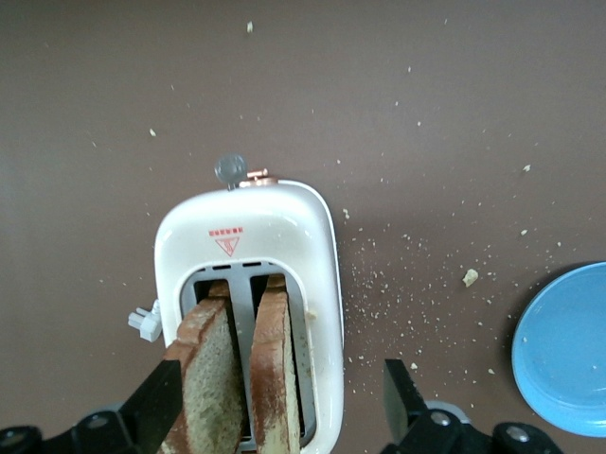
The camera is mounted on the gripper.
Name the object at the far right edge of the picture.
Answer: A blue plate
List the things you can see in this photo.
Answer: There is a white toaster, two slices of bread, a blue plate, a white plug, scattered crumbs and a pair of black gripper fingers on a brown surface.
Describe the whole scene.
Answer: A white toaster with two slices of bread sticking out of its slots sits on a brown surface. Crumbs are scattered around it, mostly to its right, and a blue plate is partly in view at the right edge. Two black gripper fingers reach in from the bottom of the picture.
Please determine how far apart the point seen at 213,369 and the point seen at 327,284 are.
Answer: around 9.5 cm
